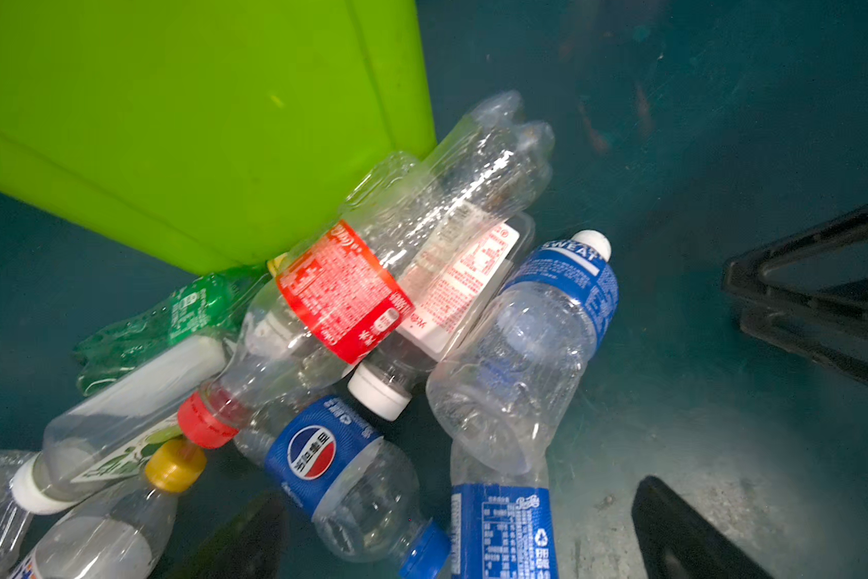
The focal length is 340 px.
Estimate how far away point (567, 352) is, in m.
0.167
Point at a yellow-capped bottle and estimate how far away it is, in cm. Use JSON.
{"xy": [108, 539], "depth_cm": 19.9}
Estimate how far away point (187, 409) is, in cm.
17.1
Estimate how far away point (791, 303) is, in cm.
13.9
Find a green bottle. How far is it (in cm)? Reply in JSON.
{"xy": [144, 326], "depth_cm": 24.4}
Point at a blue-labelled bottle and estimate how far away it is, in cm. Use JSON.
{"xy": [499, 529], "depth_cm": 16.6}
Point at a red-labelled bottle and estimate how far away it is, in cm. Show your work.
Position in the image: (343, 291)
Edge pixels: (185, 434), (521, 122)
Apparent span = √((521 - 185)² + (434 - 122)²) = 459 px
Real span ≈ 22.4 cm
Distance from the camera = focal length × real span / apparent span = 340 × 22.4 / 459 = 16.6 cm
